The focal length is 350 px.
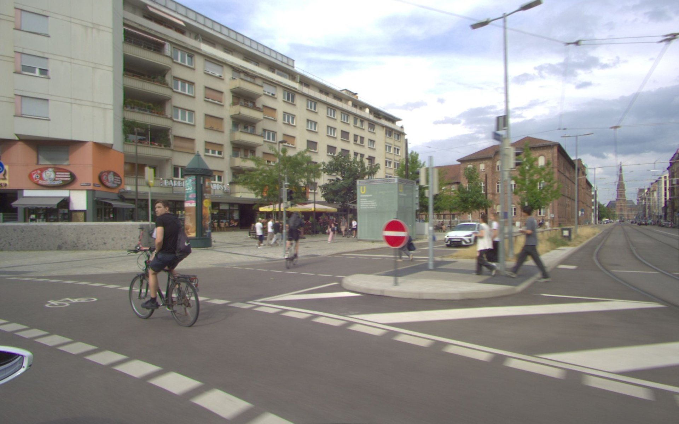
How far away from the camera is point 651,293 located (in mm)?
7457

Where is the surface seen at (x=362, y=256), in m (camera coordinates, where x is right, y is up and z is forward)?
(1.04, -1.71, 16.17)

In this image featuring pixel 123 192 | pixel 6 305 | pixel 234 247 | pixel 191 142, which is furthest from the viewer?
pixel 191 142

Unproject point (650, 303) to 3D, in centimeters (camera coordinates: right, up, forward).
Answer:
(582, -153, 651)

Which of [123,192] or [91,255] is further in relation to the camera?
[123,192]

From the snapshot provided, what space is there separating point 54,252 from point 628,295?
73.9 feet

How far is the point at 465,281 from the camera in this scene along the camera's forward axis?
8770 mm

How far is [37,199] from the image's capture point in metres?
24.4

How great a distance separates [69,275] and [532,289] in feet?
44.4

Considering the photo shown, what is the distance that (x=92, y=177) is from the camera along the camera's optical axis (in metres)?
25.2

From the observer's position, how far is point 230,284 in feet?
29.3

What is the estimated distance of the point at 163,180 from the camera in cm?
3110

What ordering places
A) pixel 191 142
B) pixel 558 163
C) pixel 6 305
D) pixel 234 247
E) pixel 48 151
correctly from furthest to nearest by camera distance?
1. pixel 558 163
2. pixel 191 142
3. pixel 48 151
4. pixel 234 247
5. pixel 6 305

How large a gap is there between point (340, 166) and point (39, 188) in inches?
955

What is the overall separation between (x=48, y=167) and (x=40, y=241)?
9337mm

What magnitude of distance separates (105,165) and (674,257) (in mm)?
34660

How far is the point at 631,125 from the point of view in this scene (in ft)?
46.1

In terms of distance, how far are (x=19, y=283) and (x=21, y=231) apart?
38.1 ft

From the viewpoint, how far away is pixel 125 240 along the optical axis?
61.6 ft

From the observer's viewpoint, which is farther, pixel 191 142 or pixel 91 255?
pixel 191 142

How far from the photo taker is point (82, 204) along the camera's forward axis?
25234 millimetres

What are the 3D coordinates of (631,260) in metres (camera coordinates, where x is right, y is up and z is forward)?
(11.35, -1.57, 13.52)

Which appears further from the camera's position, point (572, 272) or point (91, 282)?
point (572, 272)
